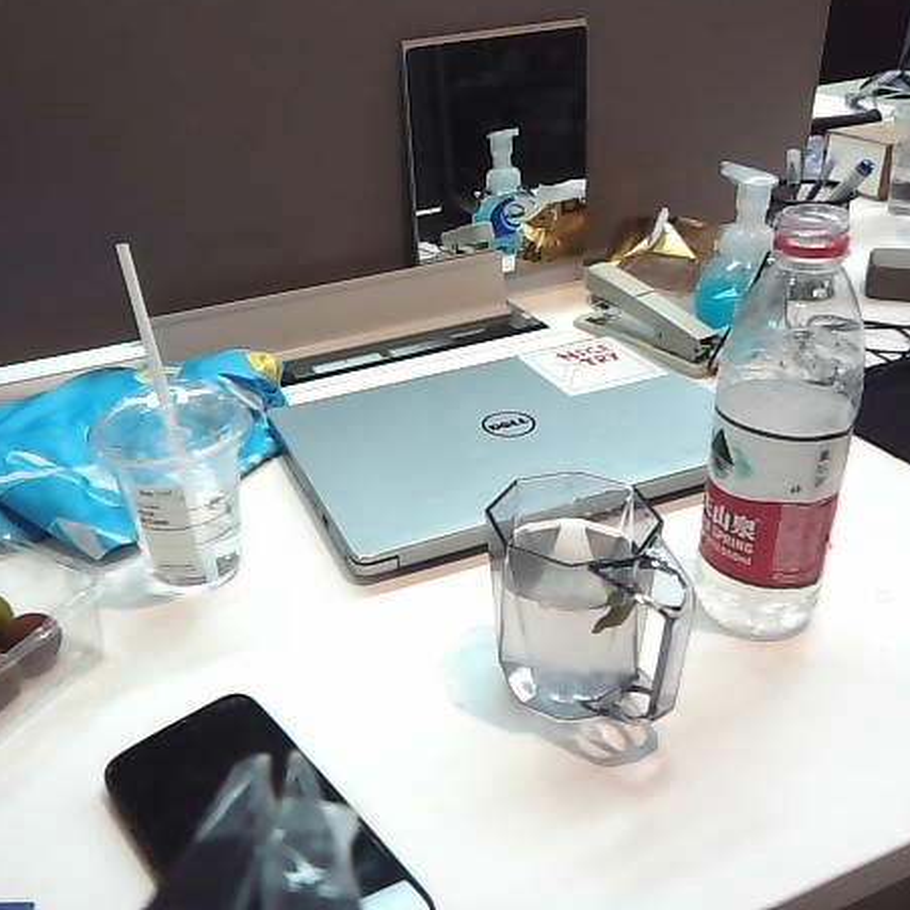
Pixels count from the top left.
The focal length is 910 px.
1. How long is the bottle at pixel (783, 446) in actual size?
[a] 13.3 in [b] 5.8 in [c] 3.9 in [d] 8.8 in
[d]
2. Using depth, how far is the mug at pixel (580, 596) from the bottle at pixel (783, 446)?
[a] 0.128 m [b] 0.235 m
[a]
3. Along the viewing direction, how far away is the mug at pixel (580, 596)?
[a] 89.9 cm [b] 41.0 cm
[b]
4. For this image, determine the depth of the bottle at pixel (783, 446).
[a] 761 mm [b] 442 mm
[b]
